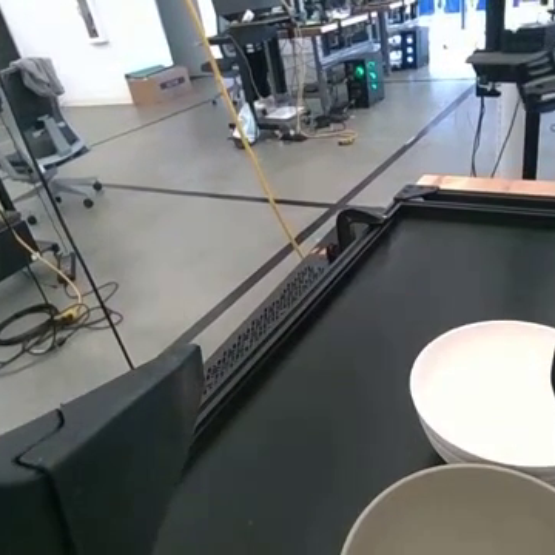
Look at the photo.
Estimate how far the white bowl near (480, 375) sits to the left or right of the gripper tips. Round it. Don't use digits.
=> eleven centimetres right
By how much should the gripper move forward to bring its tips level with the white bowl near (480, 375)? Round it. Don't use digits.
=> twenty-seven centimetres
